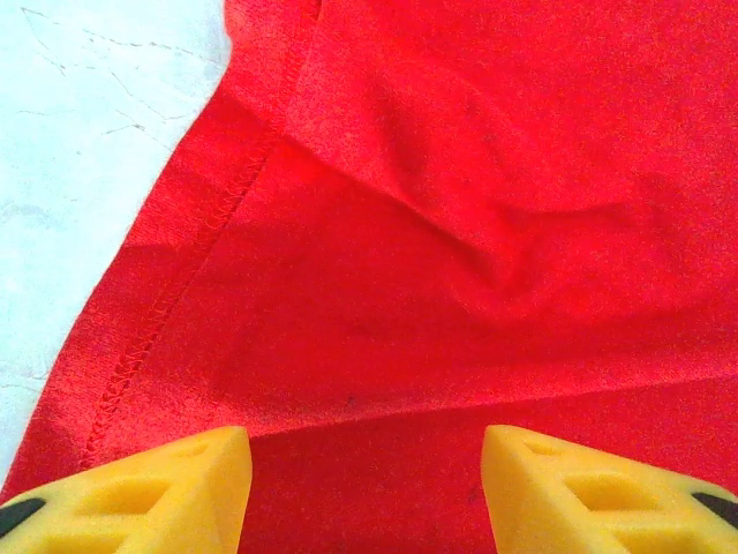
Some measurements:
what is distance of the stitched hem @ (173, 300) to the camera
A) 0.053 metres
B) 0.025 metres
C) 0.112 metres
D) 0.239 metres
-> C) 0.112 metres
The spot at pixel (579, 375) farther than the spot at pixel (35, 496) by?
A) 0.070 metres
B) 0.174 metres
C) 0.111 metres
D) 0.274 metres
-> A) 0.070 metres
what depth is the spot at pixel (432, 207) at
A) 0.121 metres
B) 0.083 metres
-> A) 0.121 metres
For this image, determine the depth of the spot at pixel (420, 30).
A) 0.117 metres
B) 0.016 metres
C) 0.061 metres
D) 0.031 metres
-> A) 0.117 metres
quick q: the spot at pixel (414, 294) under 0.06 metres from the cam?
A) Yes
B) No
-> B) No
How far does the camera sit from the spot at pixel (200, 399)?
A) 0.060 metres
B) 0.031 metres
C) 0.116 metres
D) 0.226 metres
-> C) 0.116 metres
